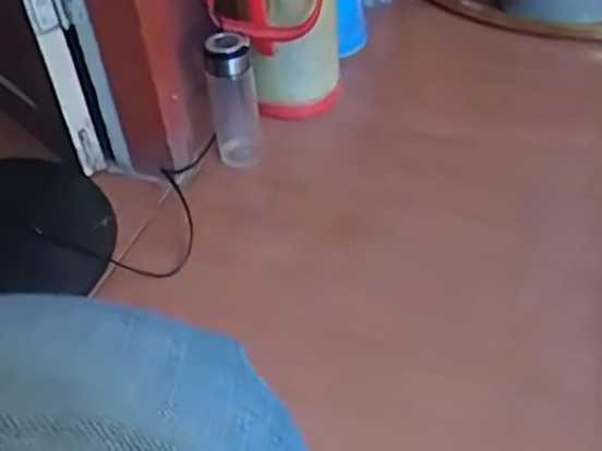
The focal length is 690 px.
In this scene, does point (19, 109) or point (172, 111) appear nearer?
point (172, 111)

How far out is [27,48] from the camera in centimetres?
88.8

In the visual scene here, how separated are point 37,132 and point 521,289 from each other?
2.492 ft

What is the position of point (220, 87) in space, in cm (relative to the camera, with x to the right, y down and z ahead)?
(-10.9, -18.8, 94.4)

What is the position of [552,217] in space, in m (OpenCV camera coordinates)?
(0.338, -0.011, 0.923)

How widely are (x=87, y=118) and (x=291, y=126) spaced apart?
302 mm

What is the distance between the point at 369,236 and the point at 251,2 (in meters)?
0.370

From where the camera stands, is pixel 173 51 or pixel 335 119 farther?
pixel 335 119

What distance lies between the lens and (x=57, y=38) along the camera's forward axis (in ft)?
2.899

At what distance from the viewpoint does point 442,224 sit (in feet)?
3.171

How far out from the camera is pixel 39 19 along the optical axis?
0.856 metres

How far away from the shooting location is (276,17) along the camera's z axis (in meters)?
0.959

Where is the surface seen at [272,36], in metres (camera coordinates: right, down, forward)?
(-0.040, -0.260, 0.950)

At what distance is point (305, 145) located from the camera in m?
1.043

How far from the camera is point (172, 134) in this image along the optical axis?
989mm

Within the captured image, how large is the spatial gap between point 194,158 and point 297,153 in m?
0.153

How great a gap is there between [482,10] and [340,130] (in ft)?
1.364

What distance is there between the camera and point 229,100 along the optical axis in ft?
3.188

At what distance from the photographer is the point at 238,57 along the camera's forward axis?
34.97 inches

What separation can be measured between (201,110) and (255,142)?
0.382 feet
